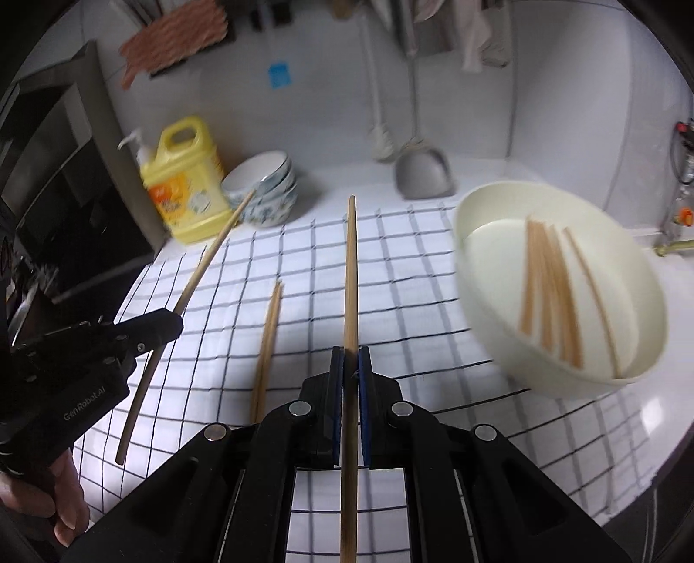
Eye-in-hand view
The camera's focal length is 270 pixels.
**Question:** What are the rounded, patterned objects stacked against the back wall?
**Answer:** A stack of bowls.

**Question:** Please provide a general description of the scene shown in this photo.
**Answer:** The photo shows a kitchen counter covered with a white cloth bearing a dark grid pattern, viewed from above a black gripper that is holding a thin wooden stick. Other wooden sticks lie on the cloth and inside a large pale basin, and another black gripper at the left holds one as well. Along the back are a yellow jug with a pump, some stacked bowls and hanging utensils.

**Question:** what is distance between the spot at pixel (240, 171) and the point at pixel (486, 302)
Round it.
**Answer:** 41 centimetres.

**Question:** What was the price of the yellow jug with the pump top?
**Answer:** The price of the jug cannot be determined from the photo.

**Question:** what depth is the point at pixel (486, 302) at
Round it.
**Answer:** 18 centimetres.

